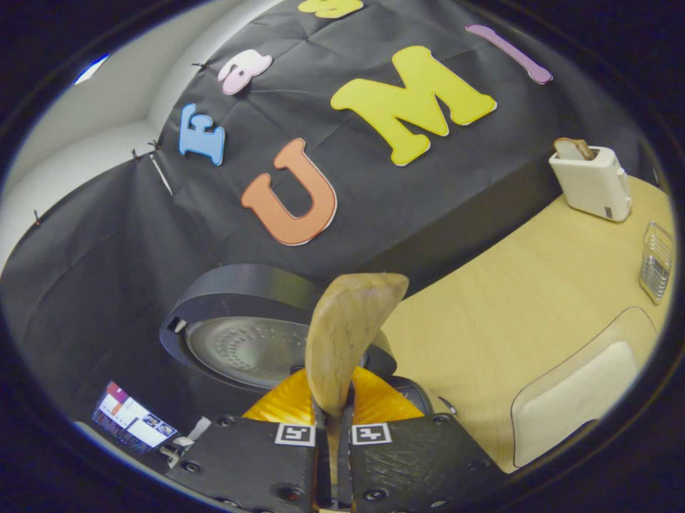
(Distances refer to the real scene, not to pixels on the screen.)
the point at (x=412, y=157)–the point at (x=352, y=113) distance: 0.21 m.
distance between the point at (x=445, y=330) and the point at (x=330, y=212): 0.48 m.
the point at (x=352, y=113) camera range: 0.53 m.
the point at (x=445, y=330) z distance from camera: 0.46 m.
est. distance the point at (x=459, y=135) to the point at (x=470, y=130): 0.04 m.
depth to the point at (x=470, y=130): 0.45 m.
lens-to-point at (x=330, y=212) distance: 0.69 m.
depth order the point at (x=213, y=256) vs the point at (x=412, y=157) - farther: The point at (x=213, y=256).
